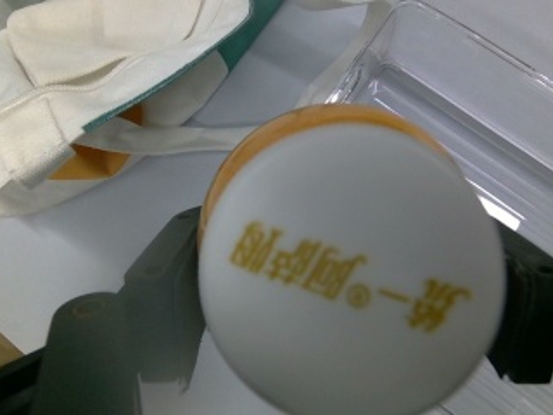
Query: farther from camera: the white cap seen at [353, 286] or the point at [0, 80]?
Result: point at [0, 80]
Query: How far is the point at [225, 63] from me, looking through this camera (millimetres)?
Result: 265
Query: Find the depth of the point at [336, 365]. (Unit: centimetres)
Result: 6.5
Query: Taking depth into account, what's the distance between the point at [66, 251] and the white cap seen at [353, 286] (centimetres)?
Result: 29.6
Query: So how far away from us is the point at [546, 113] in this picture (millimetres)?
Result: 242
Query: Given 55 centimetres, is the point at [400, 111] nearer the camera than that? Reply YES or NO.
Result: YES
